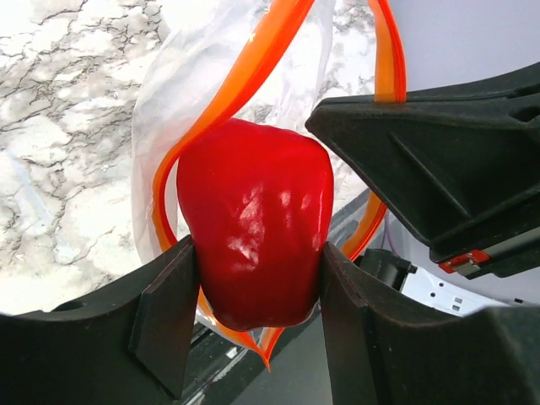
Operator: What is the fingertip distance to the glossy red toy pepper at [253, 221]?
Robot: 2.6 cm
